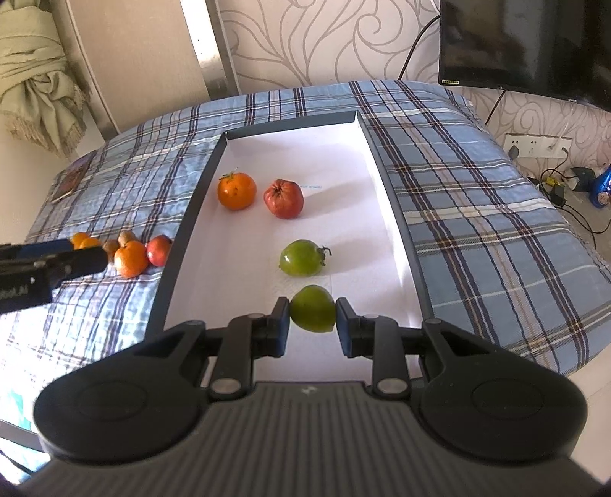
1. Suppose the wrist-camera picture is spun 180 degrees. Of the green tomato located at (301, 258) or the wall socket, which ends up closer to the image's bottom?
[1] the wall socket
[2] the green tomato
1
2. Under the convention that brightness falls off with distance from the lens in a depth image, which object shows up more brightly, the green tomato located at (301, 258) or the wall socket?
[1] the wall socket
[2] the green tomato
2
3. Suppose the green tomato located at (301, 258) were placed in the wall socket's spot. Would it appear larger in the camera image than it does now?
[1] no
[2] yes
1
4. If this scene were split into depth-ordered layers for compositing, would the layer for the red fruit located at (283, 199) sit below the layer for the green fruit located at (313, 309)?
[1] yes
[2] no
1
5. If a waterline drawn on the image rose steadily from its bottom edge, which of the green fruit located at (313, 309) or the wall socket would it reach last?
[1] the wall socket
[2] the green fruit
1
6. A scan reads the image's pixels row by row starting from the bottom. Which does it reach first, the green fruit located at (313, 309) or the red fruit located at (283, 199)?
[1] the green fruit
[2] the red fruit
1
